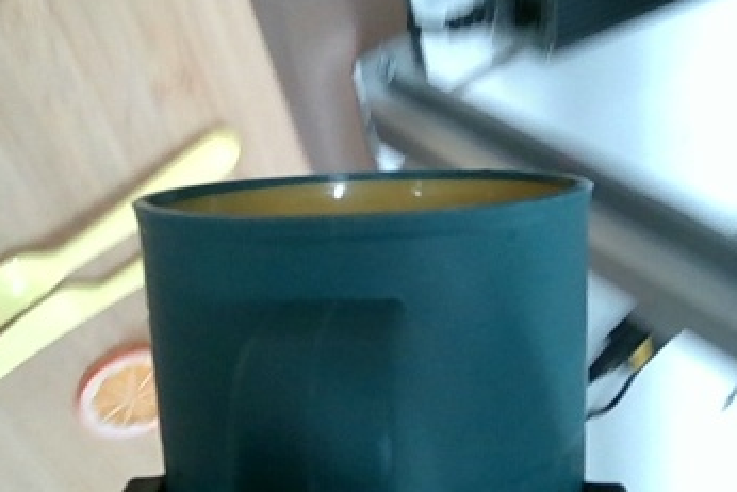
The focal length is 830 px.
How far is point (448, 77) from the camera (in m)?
0.529
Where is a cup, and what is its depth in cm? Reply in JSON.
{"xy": [369, 392], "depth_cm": 10.8}
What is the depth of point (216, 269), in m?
0.112
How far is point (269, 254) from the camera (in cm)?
10.9
